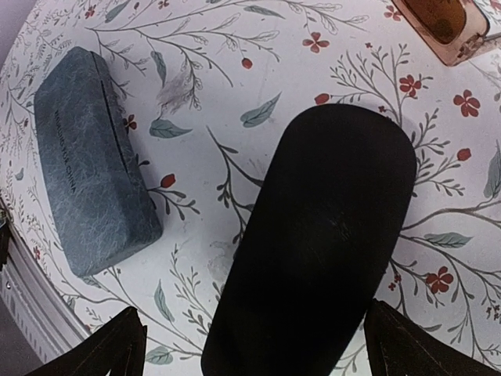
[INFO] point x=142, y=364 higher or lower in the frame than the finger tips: Lower.
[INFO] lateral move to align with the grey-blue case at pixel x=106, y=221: Left 0.08 m.
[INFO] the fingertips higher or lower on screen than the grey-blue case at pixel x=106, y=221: Lower.
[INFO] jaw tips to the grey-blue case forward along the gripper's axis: 0.05 m.
